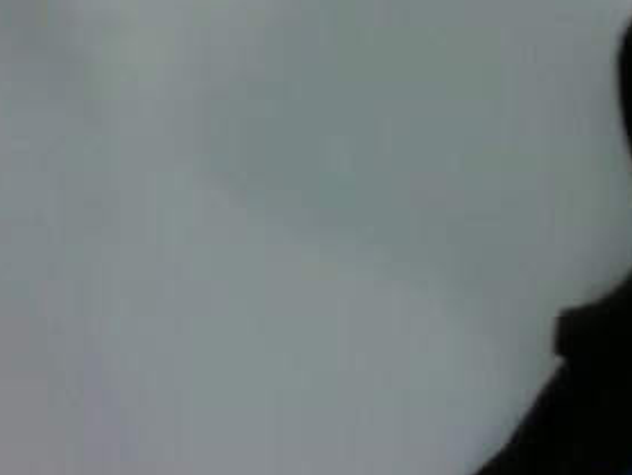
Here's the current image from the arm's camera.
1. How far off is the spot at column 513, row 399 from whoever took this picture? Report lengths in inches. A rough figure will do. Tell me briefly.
8 inches.
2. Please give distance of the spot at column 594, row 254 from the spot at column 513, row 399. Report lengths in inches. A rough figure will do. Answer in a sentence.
That's roughly 1 inch.
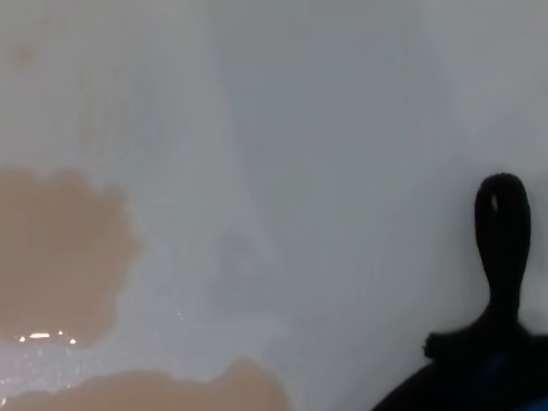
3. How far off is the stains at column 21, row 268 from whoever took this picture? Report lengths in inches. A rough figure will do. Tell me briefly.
8 inches.
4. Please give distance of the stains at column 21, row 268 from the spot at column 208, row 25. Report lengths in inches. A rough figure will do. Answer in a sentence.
That's roughly 3 inches.
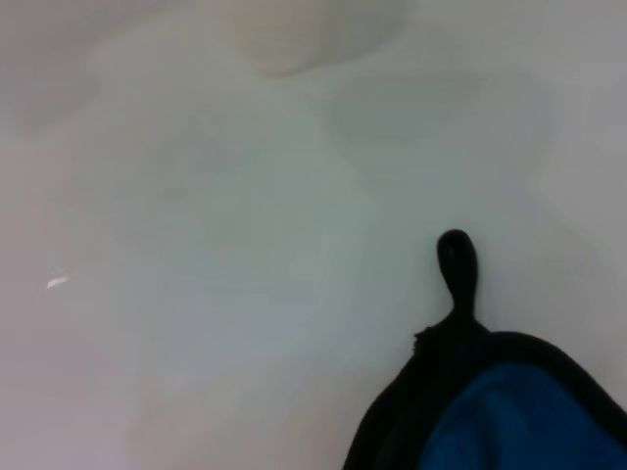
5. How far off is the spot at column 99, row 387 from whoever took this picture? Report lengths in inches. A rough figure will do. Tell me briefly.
9 inches.
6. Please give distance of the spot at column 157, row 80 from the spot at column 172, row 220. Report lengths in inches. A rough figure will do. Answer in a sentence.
That's roughly 3 inches.
